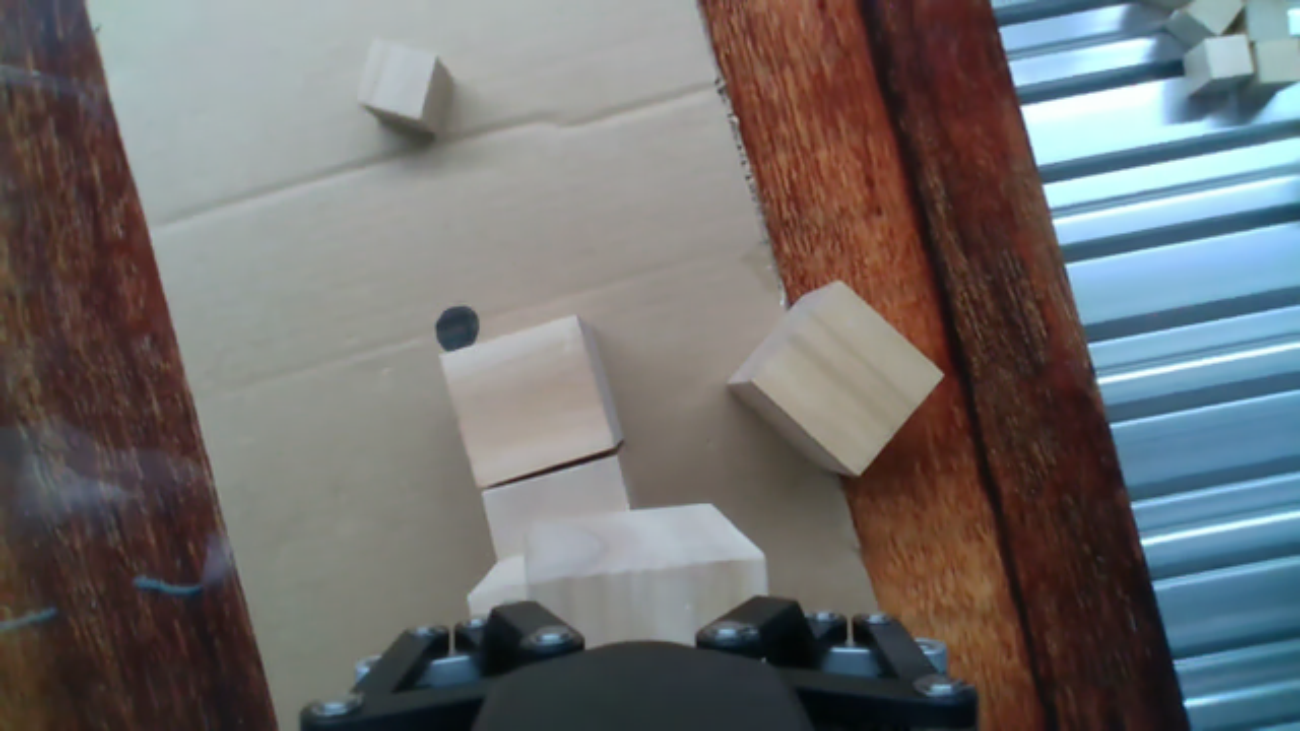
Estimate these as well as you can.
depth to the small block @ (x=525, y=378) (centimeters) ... 38.1
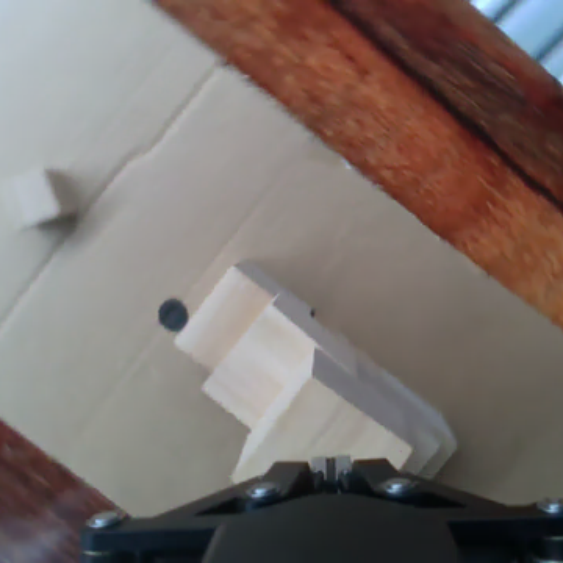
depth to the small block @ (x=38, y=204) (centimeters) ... 44.9
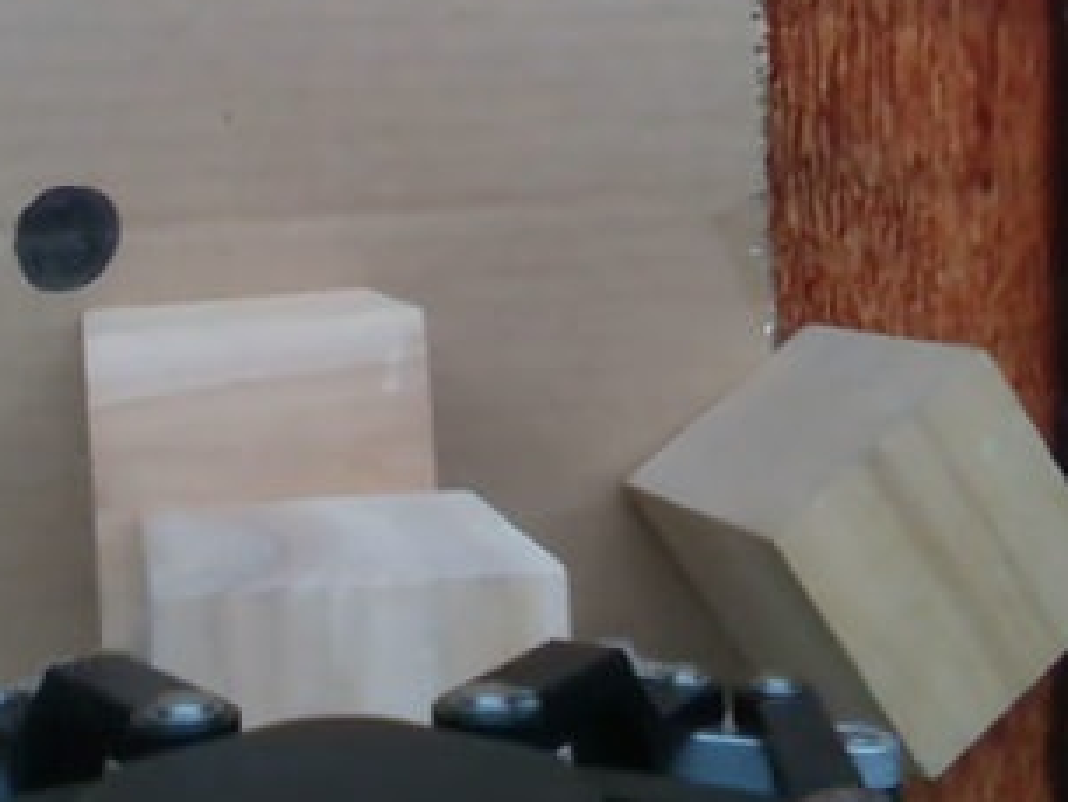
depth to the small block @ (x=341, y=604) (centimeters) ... 22.1
